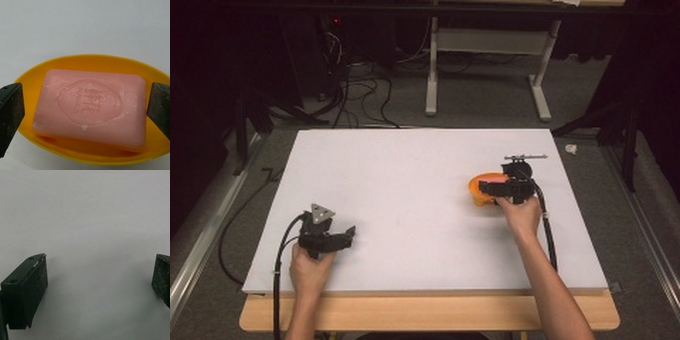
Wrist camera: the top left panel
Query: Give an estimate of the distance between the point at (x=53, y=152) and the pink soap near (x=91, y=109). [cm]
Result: 3.9 centimeters
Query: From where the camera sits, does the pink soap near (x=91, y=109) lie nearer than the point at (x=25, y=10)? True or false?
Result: true
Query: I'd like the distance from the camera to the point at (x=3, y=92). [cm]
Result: 7.8 centimeters
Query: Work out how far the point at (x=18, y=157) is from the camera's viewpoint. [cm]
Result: 14.8 centimeters
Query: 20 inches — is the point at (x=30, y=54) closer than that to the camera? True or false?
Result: true
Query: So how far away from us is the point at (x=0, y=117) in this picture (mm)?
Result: 66 millimeters
